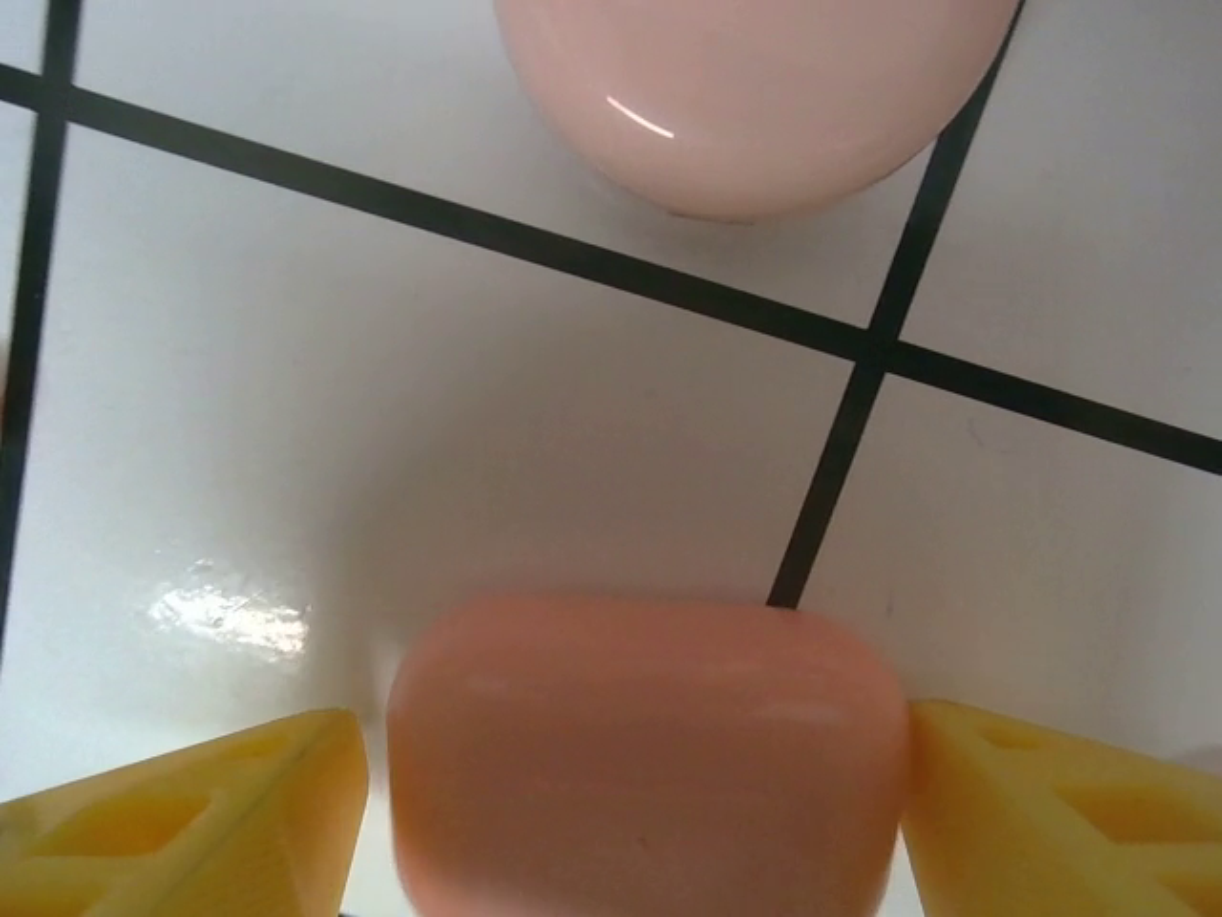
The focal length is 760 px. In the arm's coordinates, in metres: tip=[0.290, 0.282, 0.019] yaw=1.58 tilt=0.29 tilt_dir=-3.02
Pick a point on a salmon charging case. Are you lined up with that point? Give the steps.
Salmon charging case: at (640, 734)
Where the gripper would land: (627, 744)
Gap right in the image ~ 0.002 m
Gap up in the image ~ 0.007 m
Image right, in the arm's axes = (cos(yaw), sin(yaw)) = (cos(1.58), sin(1.58)) = (-0.009, 1.000)
Image up, in the arm's axes = (-sin(yaw), cos(yaw)) = (-1.000, -0.009)
Move = gap right * image right + gap up * image up = 0.002 * (-0.009, 1.000) + 0.007 * (-1.000, -0.009) = (-0.007, 0.002) m
Target = tip + move = (0.290, 0.282) + (-0.007, 0.002) = (0.283, 0.284) m
Distance to move = sqrt((-0.007)**2 + 0.002**2) = 0.007 m
Lined up (within 0.02 m)? 0.007 < 0.02, so yes
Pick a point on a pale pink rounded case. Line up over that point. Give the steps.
Pale pink rounded case: at (755, 98)
Where the gripper would land: (627, 744)
Gap right in the image ~ 0.013 m
Gap up in the image ~ 0.070 m
Image right, in the arm's axes = (cos(yaw), sin(yaw)) = (cos(1.58), sin(1.58)) = (-0.009, 1.000)
Image up, in the arm's axes = (-sin(yaw), cos(yaw)) = (-1.000, -0.009)
Move = gap right * image right + gap up * image up = 0.013 * (-0.009, 1.000) + 0.070 * (-1.000, -0.009) = (-0.070, 0.012) m
Target = tip + move = (0.290, 0.282) + (-0.070, 0.012) = (0.220, 0.294) m
Distance to move = sqrt((-0.070)**2 + 0.012**2) = 0.071 m
Already lined up (within 0.02 m)? 0.071 >= 0.02, so no
